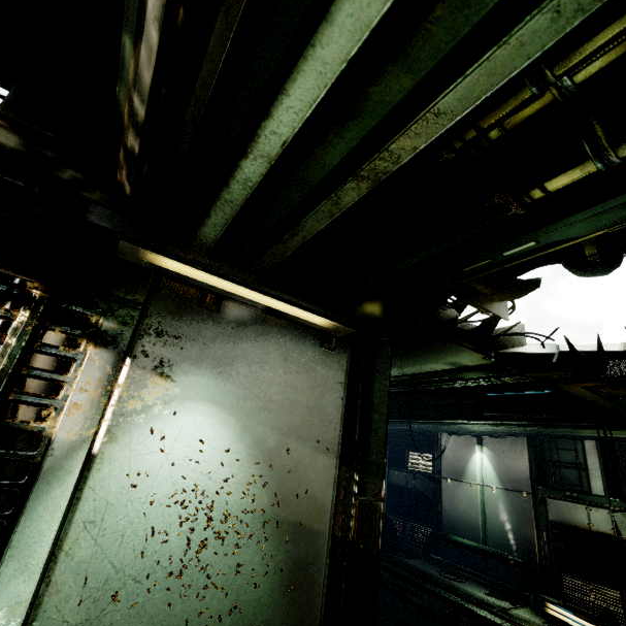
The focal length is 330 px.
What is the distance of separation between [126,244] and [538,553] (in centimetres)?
1353

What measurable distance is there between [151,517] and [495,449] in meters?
13.1

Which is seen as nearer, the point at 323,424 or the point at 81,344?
the point at 81,344

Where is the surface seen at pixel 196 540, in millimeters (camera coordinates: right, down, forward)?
(-655, 1283, 1872)

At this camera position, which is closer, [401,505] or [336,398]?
[336,398]

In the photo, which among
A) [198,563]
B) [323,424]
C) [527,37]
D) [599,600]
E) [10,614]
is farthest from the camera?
[599,600]

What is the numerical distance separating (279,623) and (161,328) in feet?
6.29

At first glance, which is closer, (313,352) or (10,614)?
(10,614)

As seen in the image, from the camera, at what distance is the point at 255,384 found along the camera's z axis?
7.50 feet

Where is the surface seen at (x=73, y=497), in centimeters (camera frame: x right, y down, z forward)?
(-118, 91, 164)

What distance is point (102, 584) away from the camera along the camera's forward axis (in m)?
1.62

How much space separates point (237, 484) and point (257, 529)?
30cm

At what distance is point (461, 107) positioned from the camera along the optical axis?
914mm

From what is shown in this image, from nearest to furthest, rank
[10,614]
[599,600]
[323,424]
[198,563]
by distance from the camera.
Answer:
[10,614]
[198,563]
[323,424]
[599,600]

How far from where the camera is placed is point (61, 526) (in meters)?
1.59

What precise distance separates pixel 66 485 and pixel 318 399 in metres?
1.55

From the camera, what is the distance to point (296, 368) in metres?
2.49

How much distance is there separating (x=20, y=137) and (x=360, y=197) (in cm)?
200

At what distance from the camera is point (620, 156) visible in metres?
1.08

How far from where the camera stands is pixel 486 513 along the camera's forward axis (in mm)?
11467

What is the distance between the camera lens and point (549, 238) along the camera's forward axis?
2.00m

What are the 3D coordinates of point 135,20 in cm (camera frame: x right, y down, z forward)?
(-63, -104, 117)

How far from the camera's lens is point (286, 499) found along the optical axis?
86.8 inches
